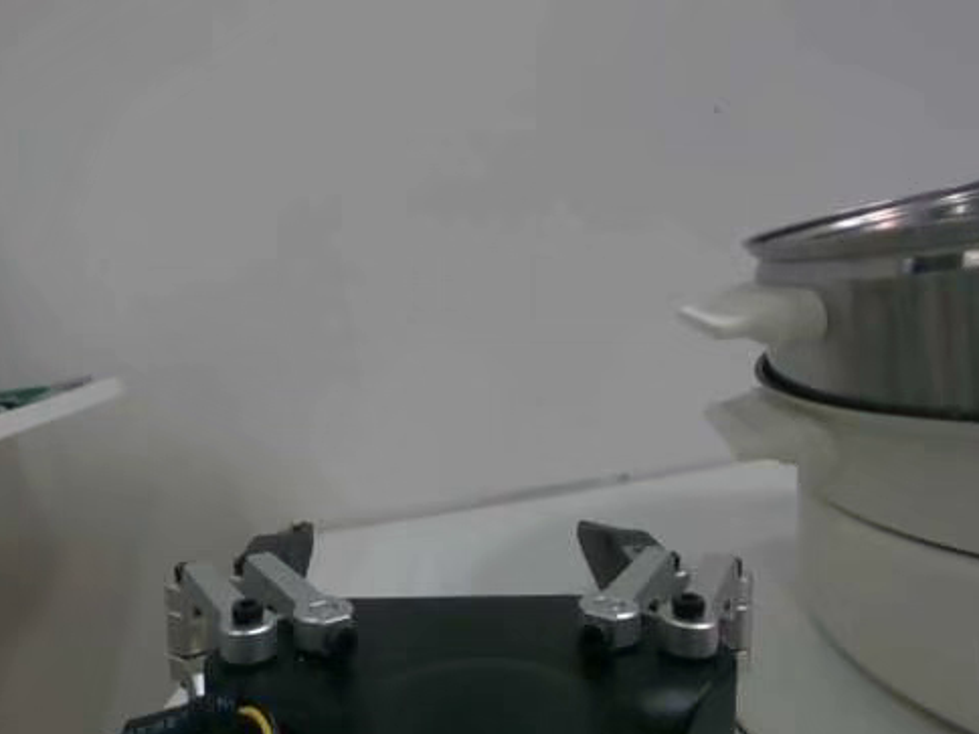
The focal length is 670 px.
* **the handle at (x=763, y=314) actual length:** 0.065m
